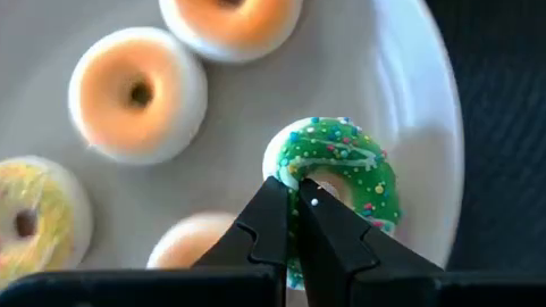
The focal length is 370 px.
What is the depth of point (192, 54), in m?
0.12
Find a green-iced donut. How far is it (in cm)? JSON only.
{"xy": [321, 146], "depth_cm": 10.2}
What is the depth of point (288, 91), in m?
0.14
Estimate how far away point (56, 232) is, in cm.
12.3
